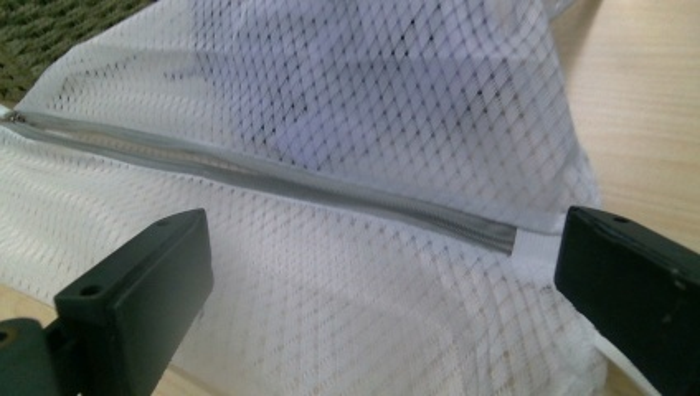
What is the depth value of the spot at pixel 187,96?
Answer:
21.0 cm
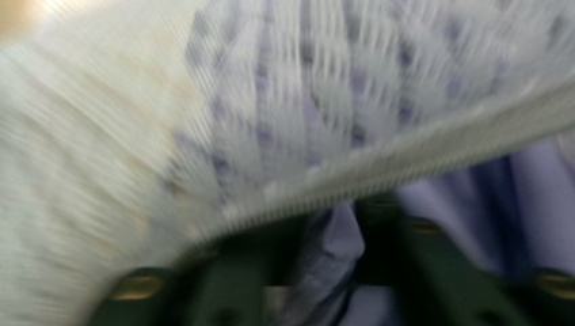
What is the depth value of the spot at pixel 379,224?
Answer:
7.4 cm
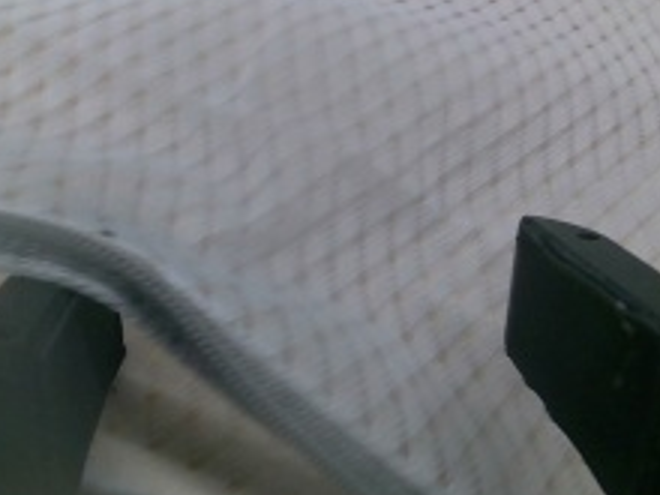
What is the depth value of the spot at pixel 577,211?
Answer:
16.5 cm
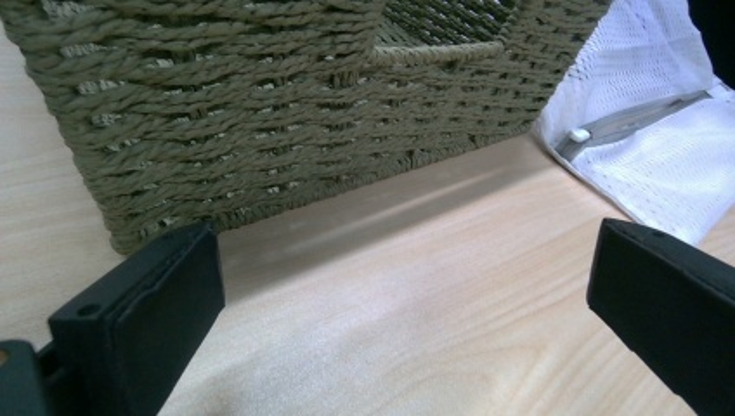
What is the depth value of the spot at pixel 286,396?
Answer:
12.7 cm
